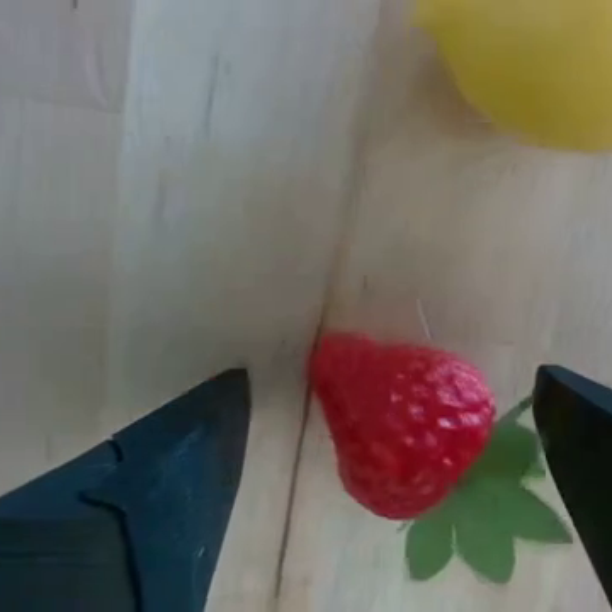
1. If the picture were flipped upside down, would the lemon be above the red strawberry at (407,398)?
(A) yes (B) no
(B)
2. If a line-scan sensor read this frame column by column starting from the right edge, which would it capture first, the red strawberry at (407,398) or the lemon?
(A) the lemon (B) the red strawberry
(A)
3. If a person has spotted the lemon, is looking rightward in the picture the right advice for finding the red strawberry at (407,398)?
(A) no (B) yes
(A)
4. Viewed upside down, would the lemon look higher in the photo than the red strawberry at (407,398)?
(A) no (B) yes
(A)
